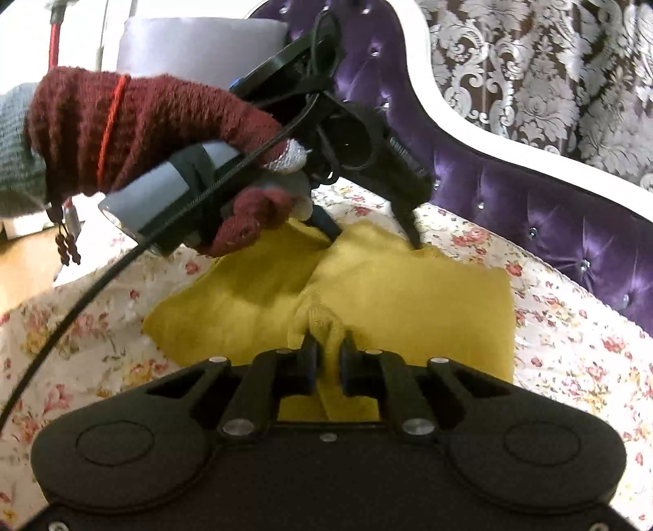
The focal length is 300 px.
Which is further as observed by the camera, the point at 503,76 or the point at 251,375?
the point at 503,76

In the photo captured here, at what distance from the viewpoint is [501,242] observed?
14.14 inches

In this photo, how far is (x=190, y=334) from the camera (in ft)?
0.56

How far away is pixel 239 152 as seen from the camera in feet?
0.45

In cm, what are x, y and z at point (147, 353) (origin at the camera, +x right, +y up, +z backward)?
(-11.5, -5.5, -16.1)

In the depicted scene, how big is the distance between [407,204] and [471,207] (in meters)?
0.31

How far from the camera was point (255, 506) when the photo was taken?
3.5 cm

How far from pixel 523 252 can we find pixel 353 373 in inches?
13.97

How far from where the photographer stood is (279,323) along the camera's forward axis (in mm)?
177

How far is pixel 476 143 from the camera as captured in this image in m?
0.44

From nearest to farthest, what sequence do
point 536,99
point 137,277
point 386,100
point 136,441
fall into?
1. point 136,441
2. point 137,277
3. point 536,99
4. point 386,100

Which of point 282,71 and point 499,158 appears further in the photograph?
point 499,158

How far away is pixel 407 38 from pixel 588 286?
1.813 feet

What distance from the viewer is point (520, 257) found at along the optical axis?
34.1cm

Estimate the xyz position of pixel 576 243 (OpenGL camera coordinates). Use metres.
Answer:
(0.336, 0.030, -0.313)

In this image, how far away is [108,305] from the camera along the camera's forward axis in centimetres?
17.8

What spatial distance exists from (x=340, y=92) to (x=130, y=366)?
60.4 cm

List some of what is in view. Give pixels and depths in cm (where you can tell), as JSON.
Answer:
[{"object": "bedspread", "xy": [571, 347], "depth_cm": 22.2}, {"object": "grey pillow", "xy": [196, 45], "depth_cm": 39.9}, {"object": "cloth", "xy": [408, 294]}]
